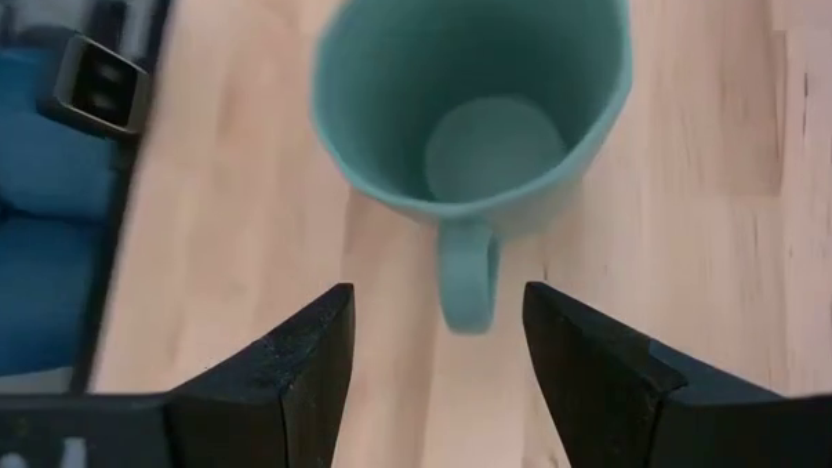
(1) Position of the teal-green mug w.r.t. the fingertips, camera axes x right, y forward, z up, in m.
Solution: (0.019, 0.076, 0.083)
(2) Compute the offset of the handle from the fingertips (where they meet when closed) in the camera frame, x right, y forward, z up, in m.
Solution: (0.007, 0.014, 0.010)
